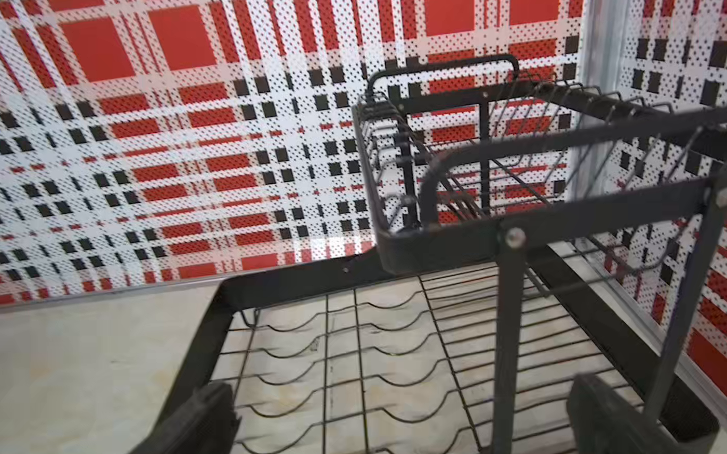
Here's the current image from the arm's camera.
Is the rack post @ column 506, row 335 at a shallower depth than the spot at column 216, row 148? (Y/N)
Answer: Y
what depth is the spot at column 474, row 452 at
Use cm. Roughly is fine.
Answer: 30cm
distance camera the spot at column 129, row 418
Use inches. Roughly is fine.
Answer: 16in
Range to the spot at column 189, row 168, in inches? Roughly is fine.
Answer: 23in
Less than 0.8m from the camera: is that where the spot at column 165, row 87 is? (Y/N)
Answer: Y
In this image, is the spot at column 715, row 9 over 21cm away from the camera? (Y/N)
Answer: Y
